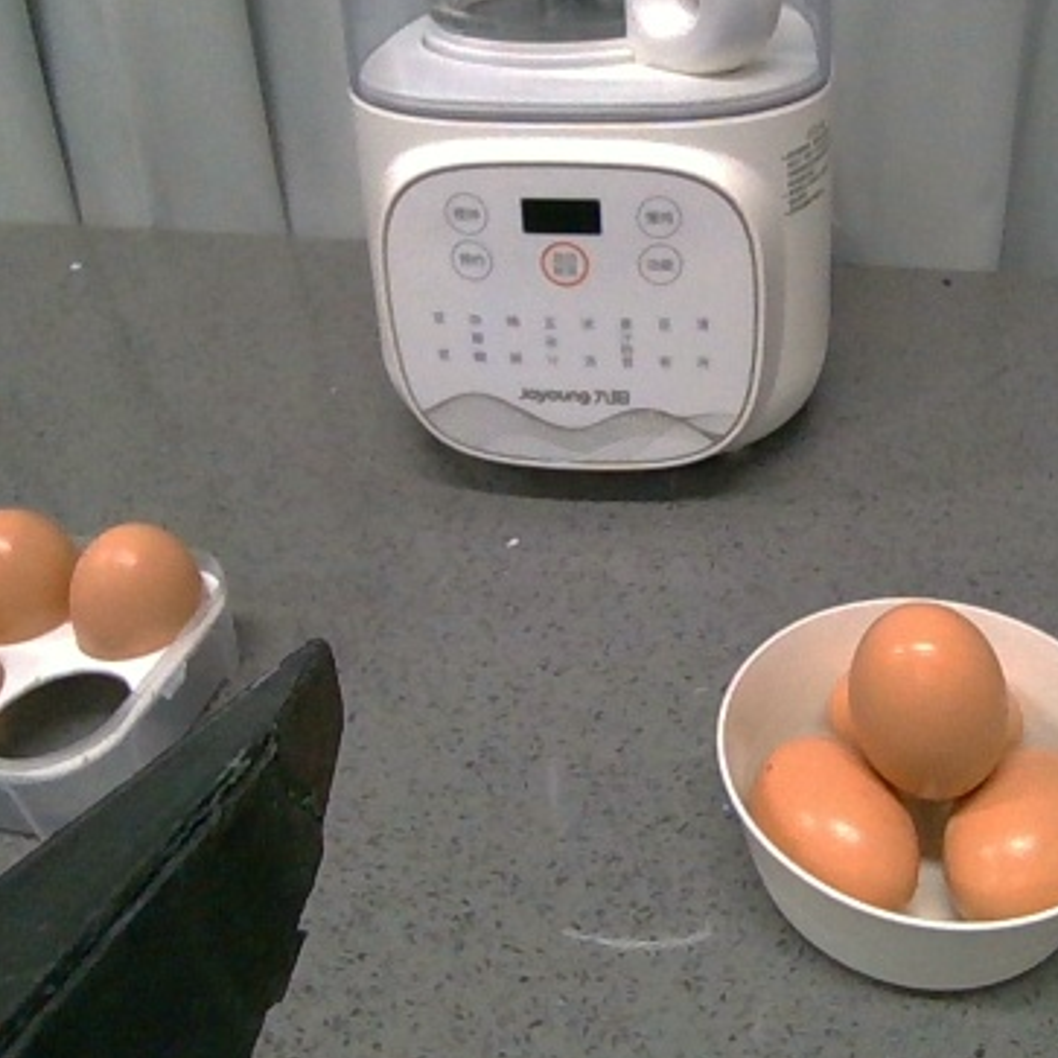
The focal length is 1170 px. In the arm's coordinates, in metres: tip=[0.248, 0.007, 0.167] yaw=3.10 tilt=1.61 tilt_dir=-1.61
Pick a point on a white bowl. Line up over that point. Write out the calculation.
White bowl: at (931, 937)
Going straight down, the gripper lands: below the image
Gap right in the image ≈ 0.043 m
Gap up in the image ≈ 0.111 m
Image right, in the arm's axes = (cos(yaw), sin(yaw)) = (cos(3.10), sin(3.10)) = (-0.999, 0.042)
Image up, in the arm's axes = (-sin(yaw), cos(yaw)) = (-0.042, -0.999)
Move = gap right × image right + gap up × image up = 0.043 × (-0.999, 0.042) + 0.111 × (-0.042, -0.999) = (-0.048, -0.109) m
Goal = tip + move = (0.248, 0.007) + (-0.048, -0.109) = (0.200, -0.102) m
Distance to move = √((-0.048)² + (-0.109)²) = 0.119 m
Lined up already (within 0.02 m)? 0.119 ≥ 0.02, so no
